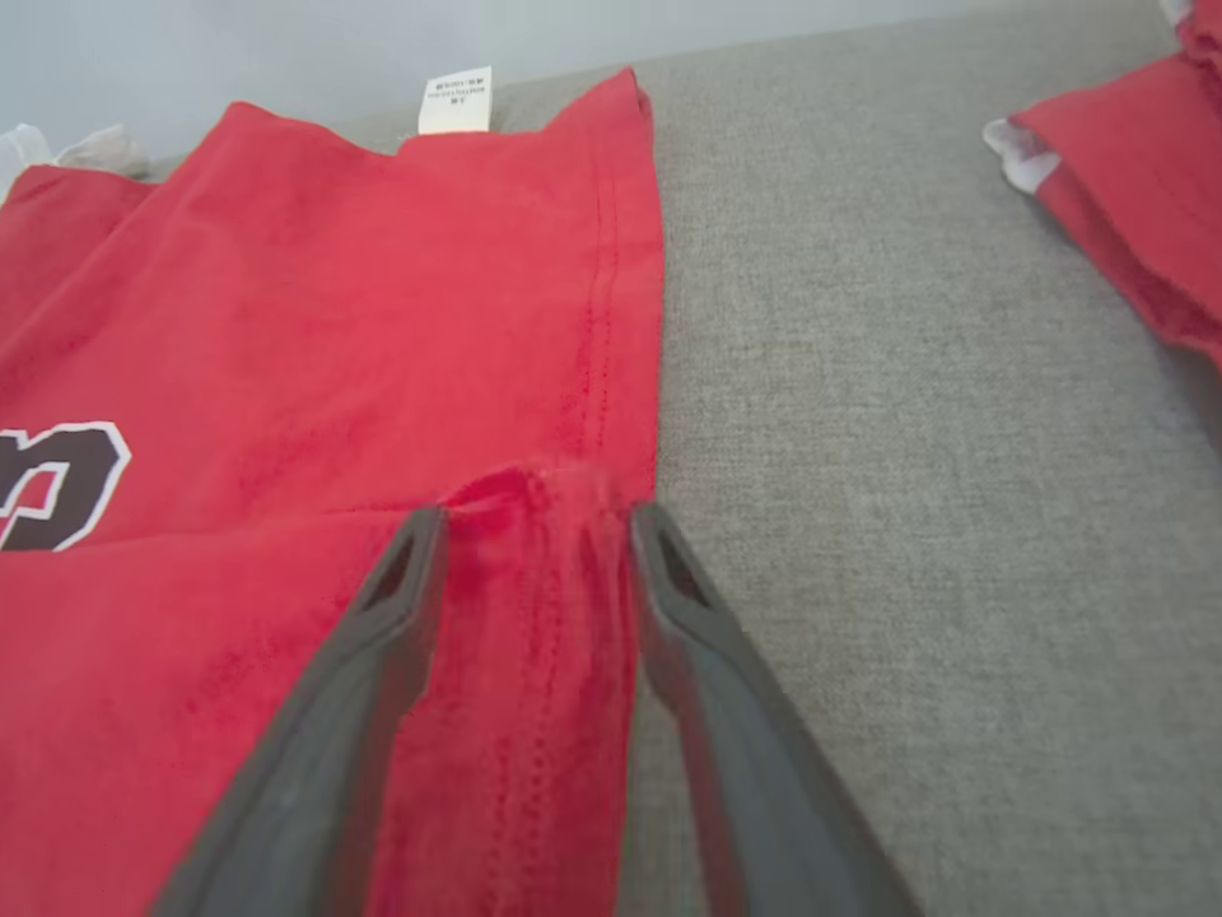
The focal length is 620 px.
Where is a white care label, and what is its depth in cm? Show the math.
Pixel: (453, 110)
Edges: (423, 102), (492, 98)
Apparent size = √((492 - 423)² + (102 - 98)²) = 69 px
True size ≈ 2.7 cm
Depth = focal length · true size / apparent size = 620 · 2.7 / 69 = 24.3 cm
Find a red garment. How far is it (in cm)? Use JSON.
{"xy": [312, 339], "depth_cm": 17.6}
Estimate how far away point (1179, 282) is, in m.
0.11
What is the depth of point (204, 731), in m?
0.12
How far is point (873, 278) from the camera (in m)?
0.15
